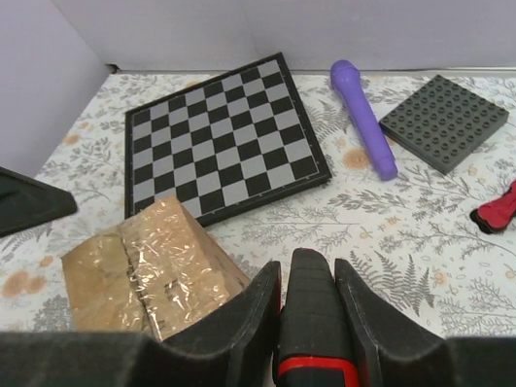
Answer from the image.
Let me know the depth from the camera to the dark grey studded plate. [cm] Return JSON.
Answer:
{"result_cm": 53.5}
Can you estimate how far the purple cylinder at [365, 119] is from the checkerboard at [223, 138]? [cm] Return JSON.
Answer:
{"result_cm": 23.0}
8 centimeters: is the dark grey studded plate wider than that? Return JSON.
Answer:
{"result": true}
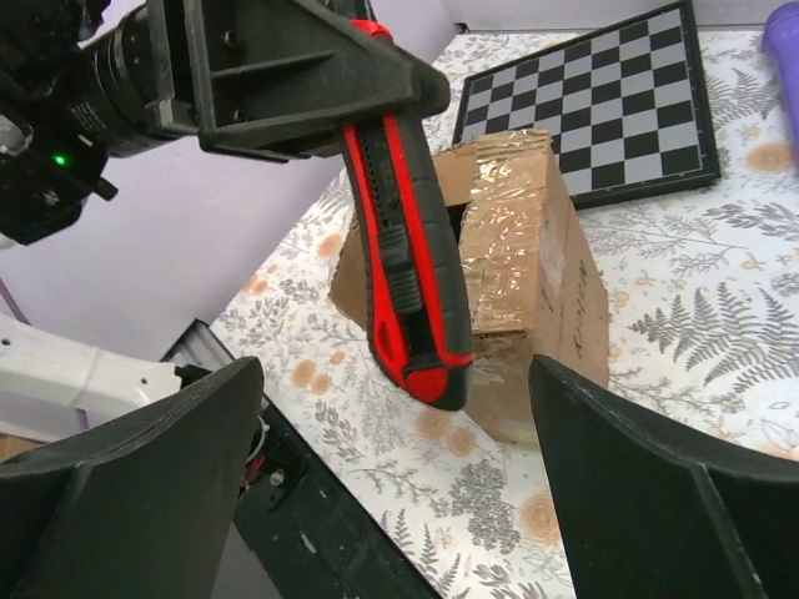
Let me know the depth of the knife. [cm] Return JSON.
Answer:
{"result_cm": 17.4}
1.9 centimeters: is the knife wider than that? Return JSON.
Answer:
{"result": true}
